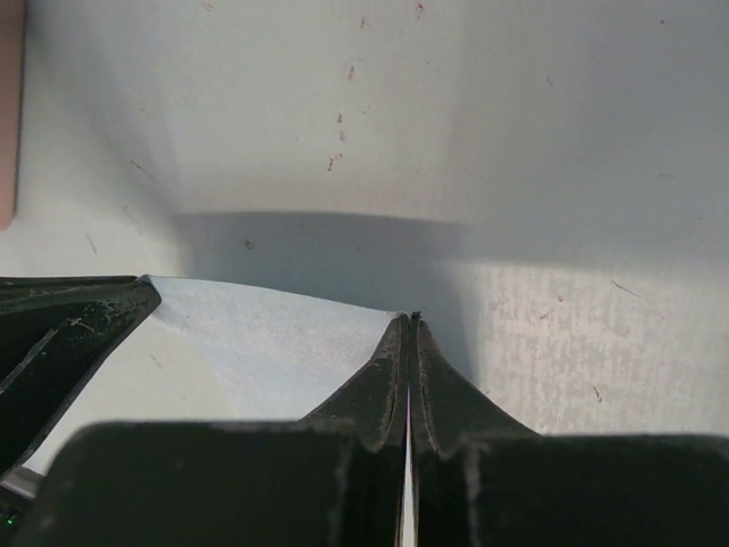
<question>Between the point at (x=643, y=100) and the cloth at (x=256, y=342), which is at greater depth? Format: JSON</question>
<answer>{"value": "cloth at (x=256, y=342)"}</answer>
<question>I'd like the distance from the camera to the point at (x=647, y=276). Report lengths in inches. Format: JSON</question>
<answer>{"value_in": 5.3}</answer>
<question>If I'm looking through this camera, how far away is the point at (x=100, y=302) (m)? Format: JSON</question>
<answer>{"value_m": 0.192}</answer>
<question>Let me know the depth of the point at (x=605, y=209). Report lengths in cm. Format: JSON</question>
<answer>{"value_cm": 13.3}</answer>
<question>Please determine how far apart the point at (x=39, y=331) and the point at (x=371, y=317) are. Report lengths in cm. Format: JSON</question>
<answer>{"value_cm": 11.4}</answer>
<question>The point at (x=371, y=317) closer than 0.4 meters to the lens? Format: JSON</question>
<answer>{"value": true}</answer>
